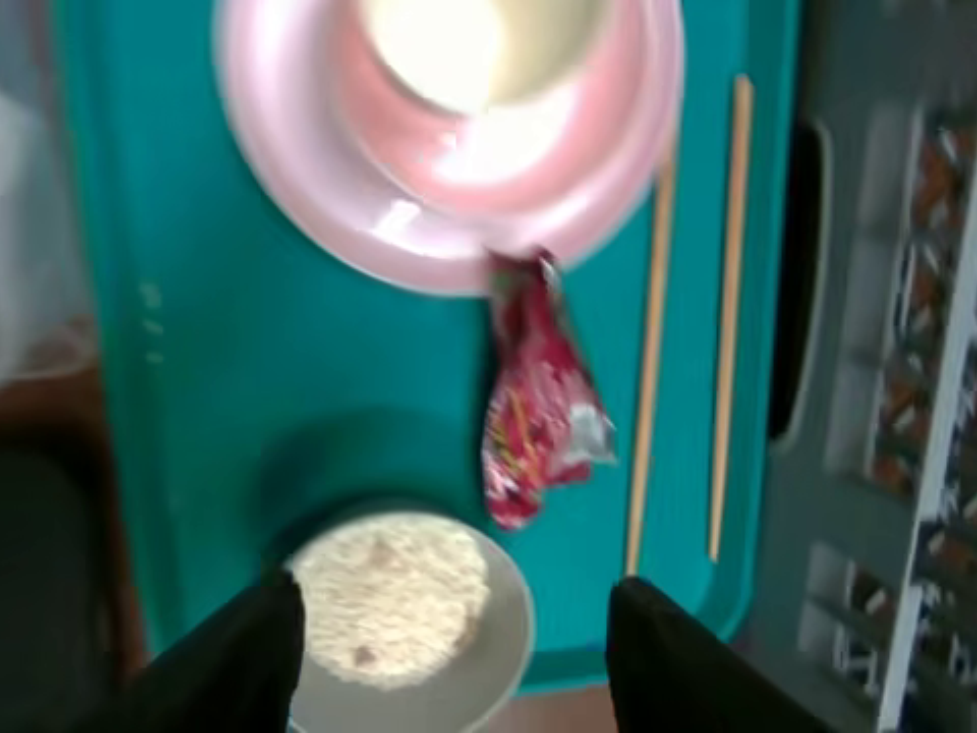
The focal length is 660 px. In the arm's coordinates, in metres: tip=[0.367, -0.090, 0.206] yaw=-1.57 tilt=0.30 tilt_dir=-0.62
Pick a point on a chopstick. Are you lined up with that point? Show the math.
Chopstick: at (648, 367)
Going straight down, the gripper lands at: (374, 345)
Gap right in the picture ≈ 0.132 m
Gap up in the picture ≈ -0.013 m
Picture right, in the arm's axes = (cos(yaw), sin(yaw)) = (cos(-1.57), sin(-1.57)) = (0.001, -1.000)
Picture up, in the arm's axes = (-sin(yaw), cos(yaw)) = (1.000, 0.001)
Move = gap right · picture right + gap up · picture up = 0.132 · (0.001, -1.000) + (-0.013) · (1.000, 0.001) = (-0.013, -0.132) m
Target = tip + move = (0.367, -0.090) + (-0.013, -0.132) = (0.354, -0.222) m
Length of the move = √((-0.013)² + (-0.132)²) = 0.133 m
Lined up (within 0.02 m)? 0.133 ≥ 0.02, so no
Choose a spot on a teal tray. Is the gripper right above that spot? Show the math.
Teal tray: at (214, 367)
Going straight down, the gripper lands at: (374, 345)
Gap right in the picture ≈ -0.070 m
Gap up in the picture ≈ -0.008 m
Picture right, in the arm's axes = (cos(yaw), sin(yaw)) = (cos(-1.57), sin(-1.57)) = (0.001, -1.000)
Picture up, in the arm's axes = (-sin(yaw), cos(yaw)) = (1.000, 0.001)
Move = gap right · picture right + gap up · picture up = -0.070 · (0.001, -1.000) + (-0.008) · (1.000, 0.001) = (-0.008, 0.070) m
Target = tip + move = (0.367, -0.090) + (-0.008, 0.070) = (0.359, -0.020) m
Length of the move = √((-0.008)² + 0.070²) = 0.070 m
Lined up (within 0.02 m)? 0.070 ≥ 0.02, so no
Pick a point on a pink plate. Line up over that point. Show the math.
Pink plate: at (314, 184)
Going straight down, the gripper lands at: (374, 345)
Gap right in the picture ≈ -0.023 m
Gap up in the picture ≈ 0.069 m
Picture right, in the arm's axes = (cos(yaw), sin(yaw)) = (cos(-1.57), sin(-1.57)) = (0.001, -1.000)
Picture up, in the arm's axes = (-sin(yaw), cos(yaw)) = (1.000, 0.001)
Move = gap right · picture right + gap up · picture up = -0.023 · (0.001, -1.000) + 0.069 · (1.000, 0.001) = (0.069, 0.023) m
Target = tip + move = (0.367, -0.090) + (0.069, 0.023) = (0.436, -0.067) m
Length of the move = √(0.069² + 0.023²) = 0.073 m
Already lined up (within 0.02 m)? 0.073 ≥ 0.02, so no
